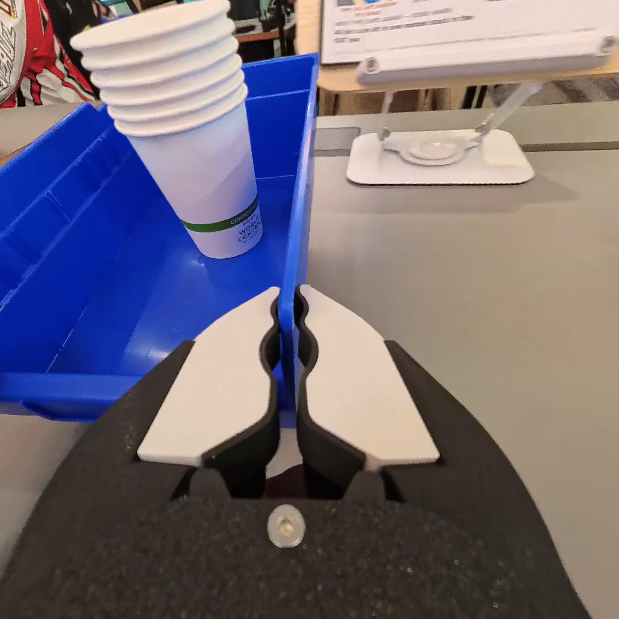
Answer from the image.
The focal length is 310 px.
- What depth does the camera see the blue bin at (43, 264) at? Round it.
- 21 cm.
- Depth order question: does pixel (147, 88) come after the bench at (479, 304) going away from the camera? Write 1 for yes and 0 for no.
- 0
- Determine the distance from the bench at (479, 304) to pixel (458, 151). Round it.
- The distance is about 28 cm.
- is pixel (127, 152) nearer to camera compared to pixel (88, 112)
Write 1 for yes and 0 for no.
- 0
